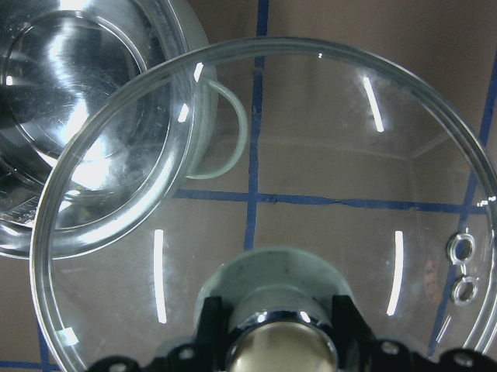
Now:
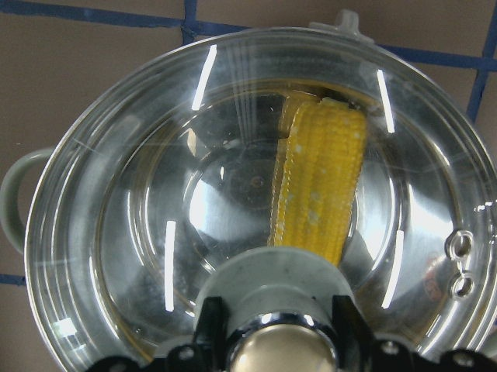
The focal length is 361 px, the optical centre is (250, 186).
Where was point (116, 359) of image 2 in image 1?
on the gripper
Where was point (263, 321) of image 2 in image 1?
moved
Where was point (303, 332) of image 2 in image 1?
moved
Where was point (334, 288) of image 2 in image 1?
moved
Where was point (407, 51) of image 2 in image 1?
out of view
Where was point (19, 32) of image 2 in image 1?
out of view
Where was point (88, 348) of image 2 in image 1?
out of view
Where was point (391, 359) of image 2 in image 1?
on the gripper
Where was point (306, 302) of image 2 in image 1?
moved
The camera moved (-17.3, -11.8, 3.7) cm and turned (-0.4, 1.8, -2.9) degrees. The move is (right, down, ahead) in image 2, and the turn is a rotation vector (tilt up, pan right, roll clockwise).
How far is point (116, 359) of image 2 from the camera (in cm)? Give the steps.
In image 1: it moves with the camera, so can't triangulate
Depth by eye ~ 10.4 cm
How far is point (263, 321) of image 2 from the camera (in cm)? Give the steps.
In image 1: it moved, so can't triangulate
Depth by eye ~ 12.3 cm
